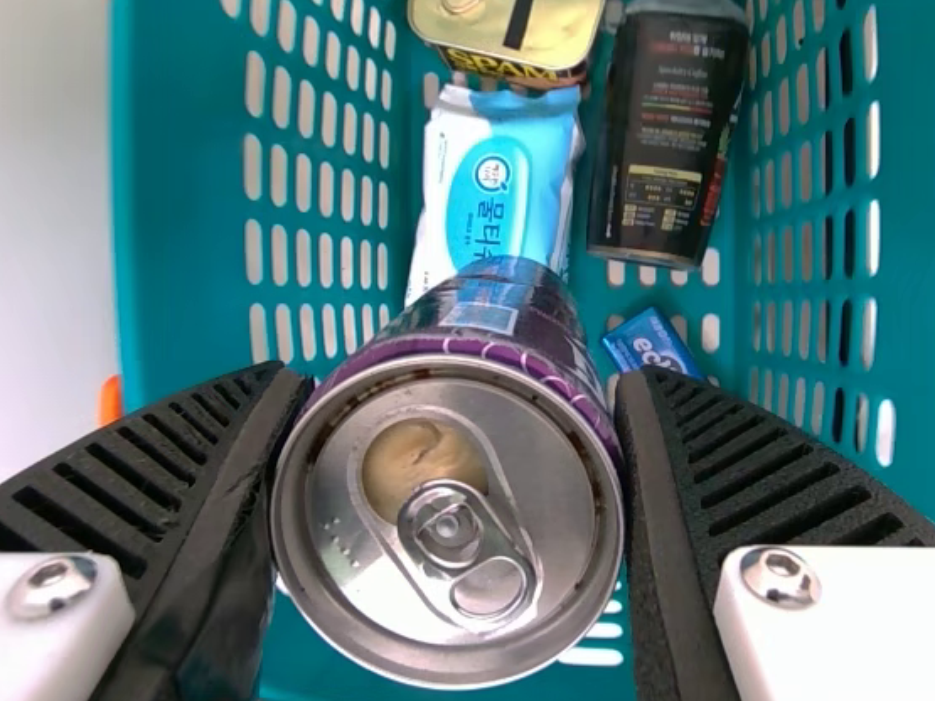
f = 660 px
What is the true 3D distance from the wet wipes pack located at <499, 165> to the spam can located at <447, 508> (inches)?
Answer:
10.2
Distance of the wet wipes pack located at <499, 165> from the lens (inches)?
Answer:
13.2
